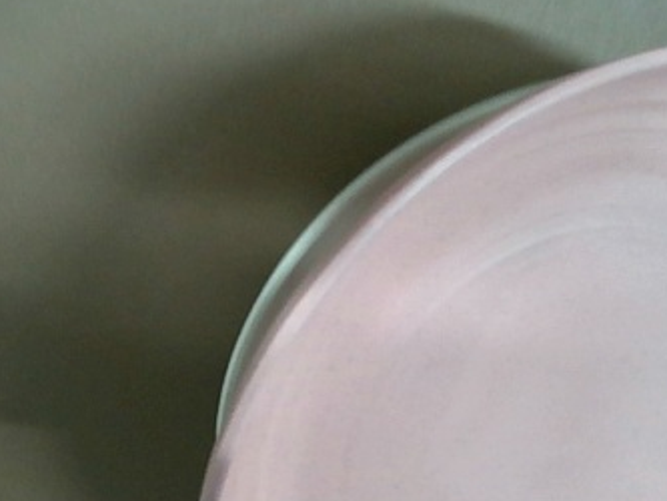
Estimate depth: the spot at pixel [285, 279]. Answer in centimeters. No need to be exact. Format: JSON
Answer: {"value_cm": 16}
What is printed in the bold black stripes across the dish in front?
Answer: The dish has no bold black stripes; its surface is plain apart from faint curved marks and shading.
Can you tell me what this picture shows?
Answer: It is a close view of part of a round, pale pink dish, with the rim of a pale green one showing behind it, on a plain greyish surface with dark shadows.
What depth does the camera see the spot at pixel [541, 469] at, in centimeters? No need to be exact. Format: JSON
Answer: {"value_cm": 18}
From where this photo was taken, how far away is the pink plate at [565, 397], in centimeters? No need to be exact. Format: JSON
Answer: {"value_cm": 18}
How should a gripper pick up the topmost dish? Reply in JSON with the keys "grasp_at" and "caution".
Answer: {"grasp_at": "the exposed curved rim", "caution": "close gently and avoid catching the rim just beneath it"}
